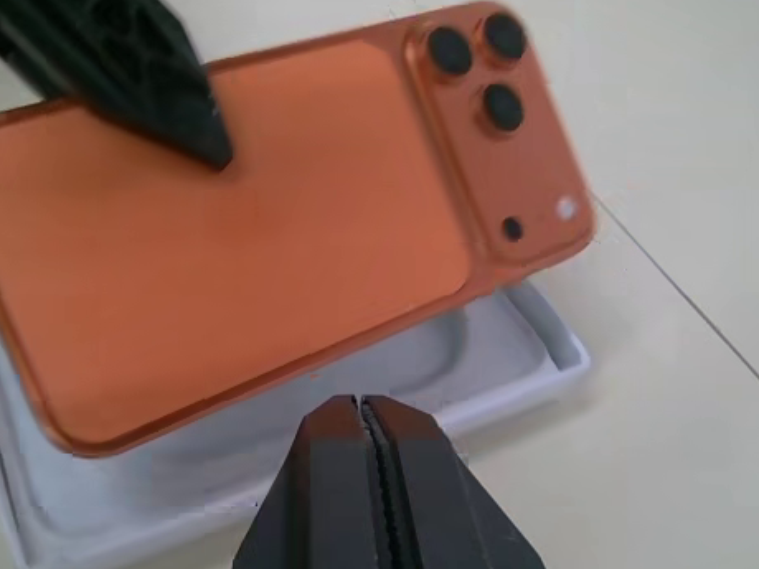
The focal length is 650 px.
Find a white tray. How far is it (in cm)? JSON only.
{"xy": [81, 518], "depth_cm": 17.6}
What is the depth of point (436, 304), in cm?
17.4
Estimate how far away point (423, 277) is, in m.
0.173
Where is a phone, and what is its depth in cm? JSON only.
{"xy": [400, 183], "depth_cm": 17.3}
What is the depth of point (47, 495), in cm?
17.8
